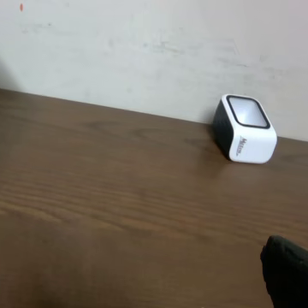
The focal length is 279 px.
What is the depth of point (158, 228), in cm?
33.4
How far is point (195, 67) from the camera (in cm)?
55.6
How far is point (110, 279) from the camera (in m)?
0.267
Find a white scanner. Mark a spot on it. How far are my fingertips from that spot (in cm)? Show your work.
Where the fingertips would meet: pixel (124, 252), depth ≈ 9.5 cm
White scanner: pixel (245, 128), depth ≈ 47.7 cm
Ahead = object depth - fingertip depth = 47.7 - 9.5 = 38.2 cm
Right of the fingertips ≈ 20.6 cm
Down from the fingertips ≈ -7.8 cm
Total distance = √(ahead² + right² + down²) = √(38.2² + 20.6² + (-7.8)²) = 44.1 cm
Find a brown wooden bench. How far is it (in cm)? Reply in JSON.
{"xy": [106, 197], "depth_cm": 36.4}
